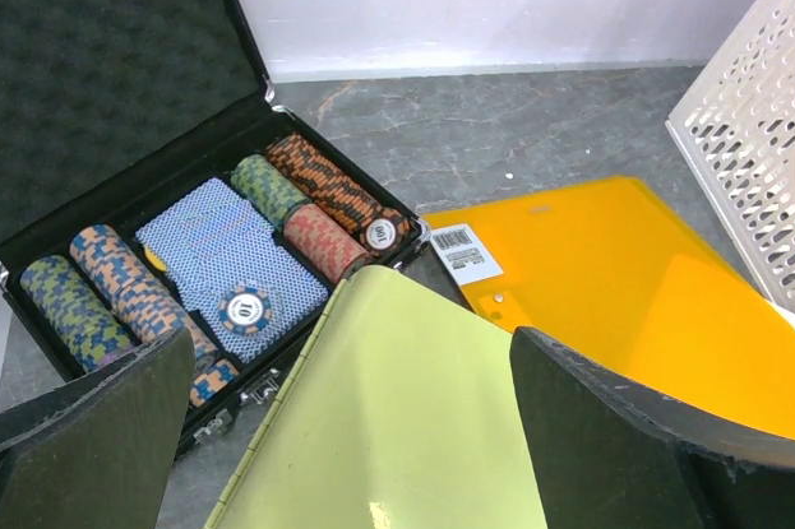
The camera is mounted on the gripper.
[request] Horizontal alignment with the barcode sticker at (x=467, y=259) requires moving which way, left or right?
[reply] The answer is right.
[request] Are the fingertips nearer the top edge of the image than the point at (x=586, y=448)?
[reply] Yes.
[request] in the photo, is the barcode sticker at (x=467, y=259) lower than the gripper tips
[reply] No.
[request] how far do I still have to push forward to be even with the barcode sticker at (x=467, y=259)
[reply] 9.0 inches forward.
